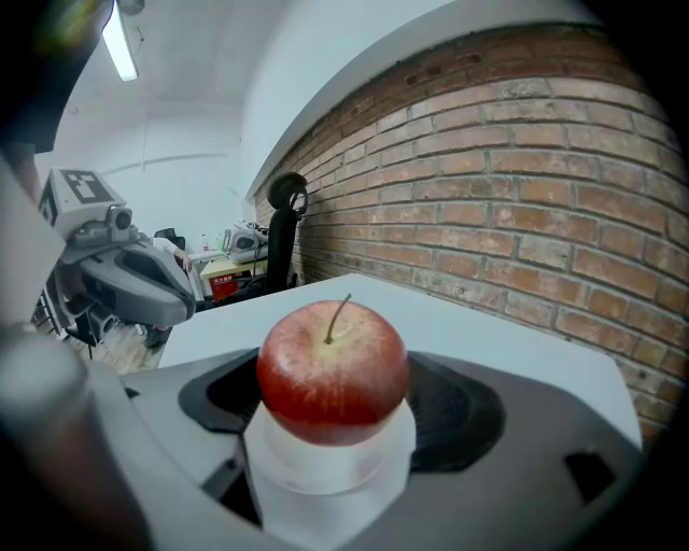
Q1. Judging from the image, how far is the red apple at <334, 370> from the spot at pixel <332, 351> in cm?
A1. Straight line: 0.8 cm.

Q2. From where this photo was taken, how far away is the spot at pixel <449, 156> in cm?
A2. Its depth is about 29.5 cm.

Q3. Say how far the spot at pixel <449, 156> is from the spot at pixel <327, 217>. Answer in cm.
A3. It's about 54.4 cm.

